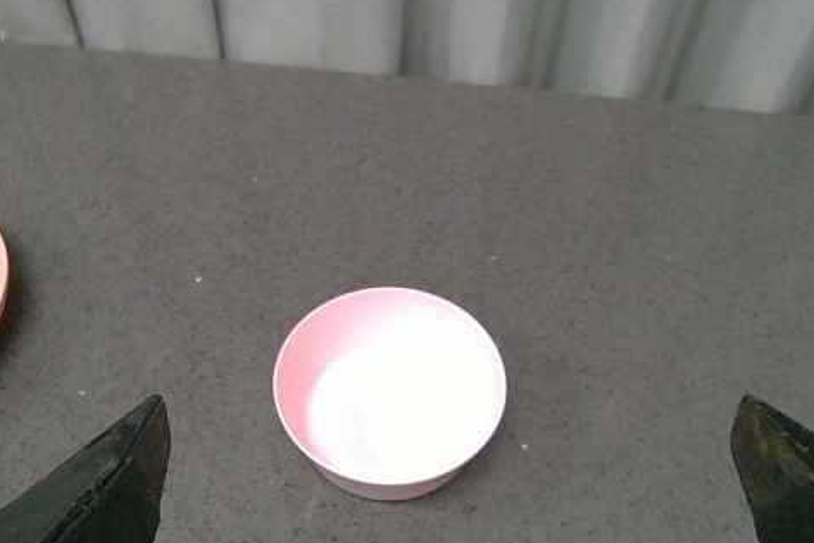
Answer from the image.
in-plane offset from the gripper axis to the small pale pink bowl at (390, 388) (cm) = 0.4 left / 19.6 down
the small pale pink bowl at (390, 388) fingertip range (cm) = 30.4
